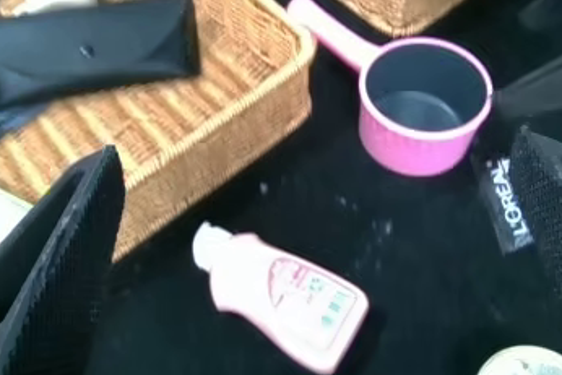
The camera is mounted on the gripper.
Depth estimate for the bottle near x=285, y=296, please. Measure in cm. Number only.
30.4

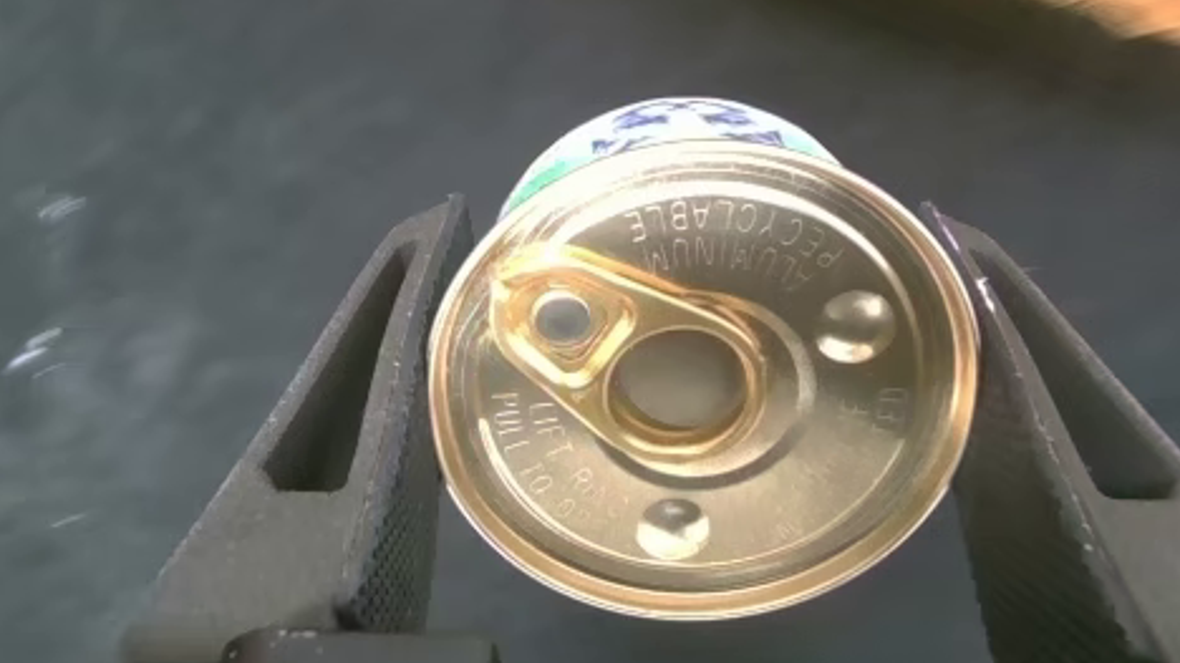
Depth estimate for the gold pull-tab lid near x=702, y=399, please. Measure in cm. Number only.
9.8

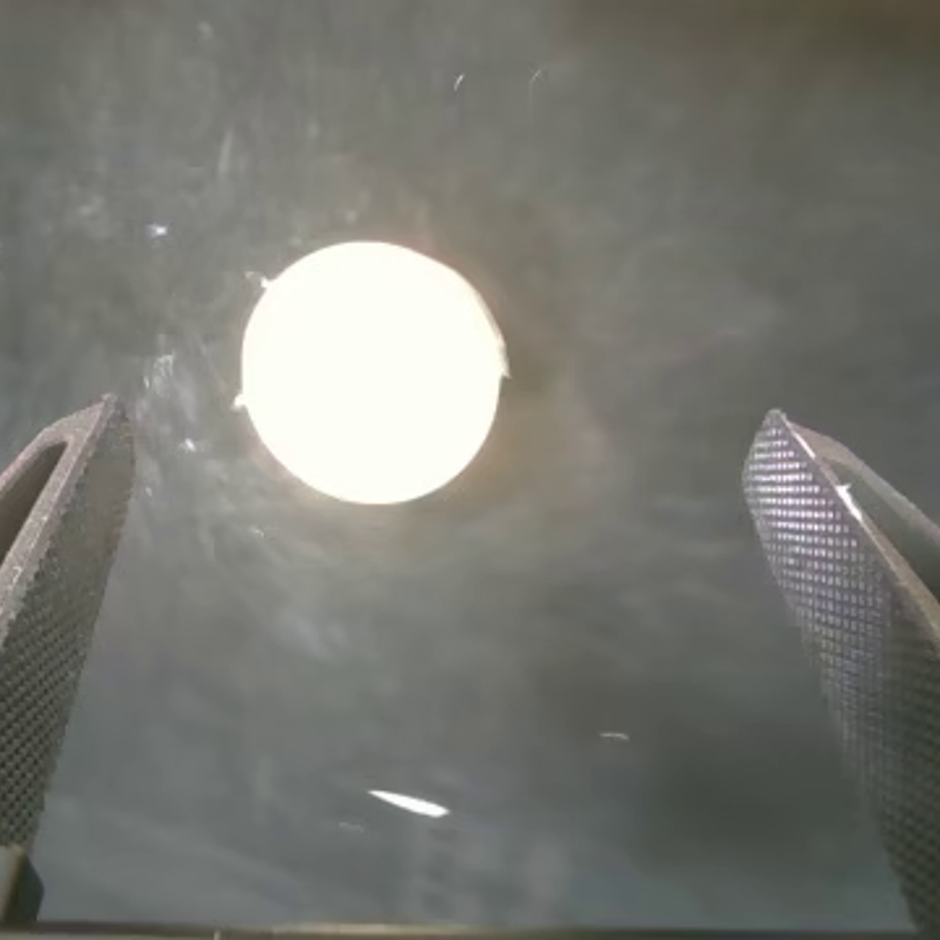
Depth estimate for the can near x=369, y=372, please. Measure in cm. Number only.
21.4

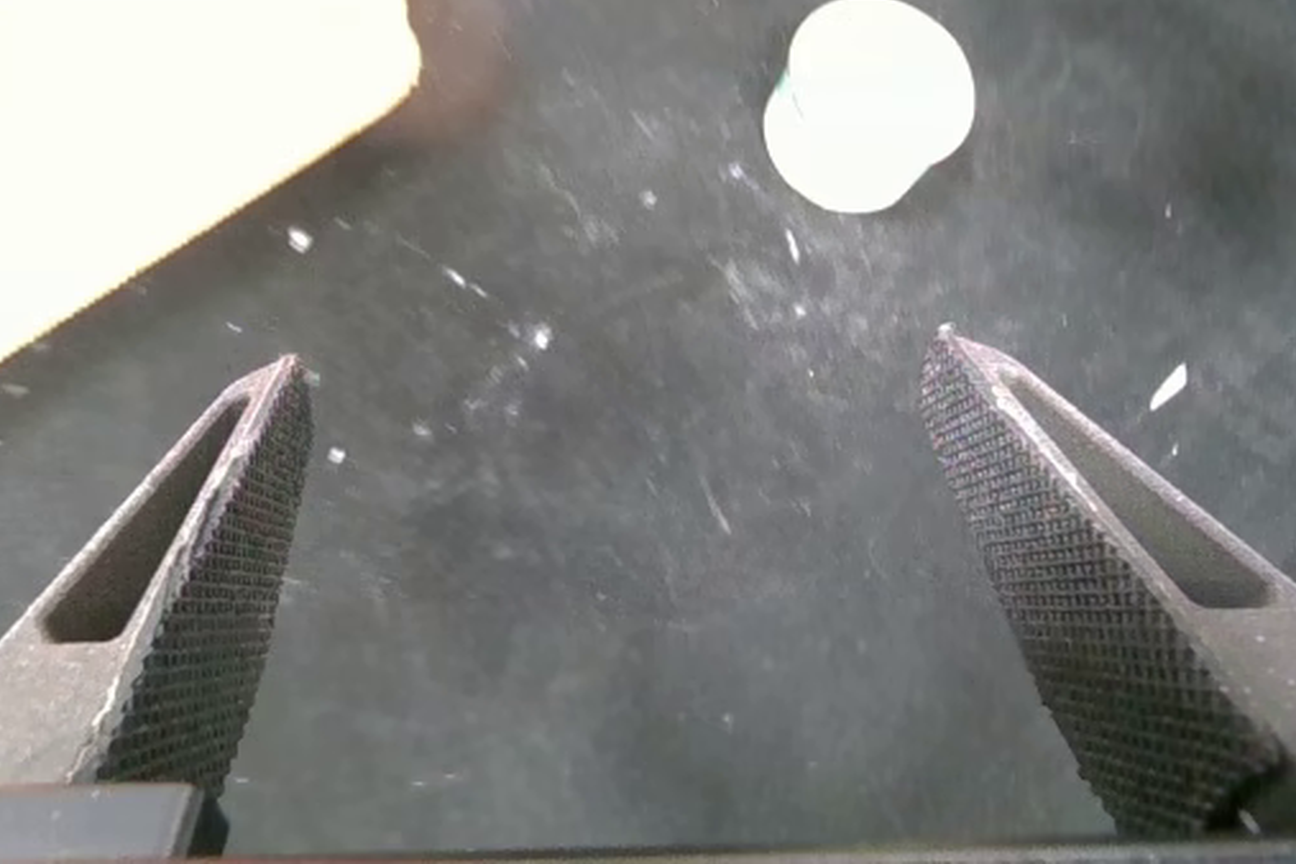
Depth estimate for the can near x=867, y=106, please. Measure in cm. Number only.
27.9

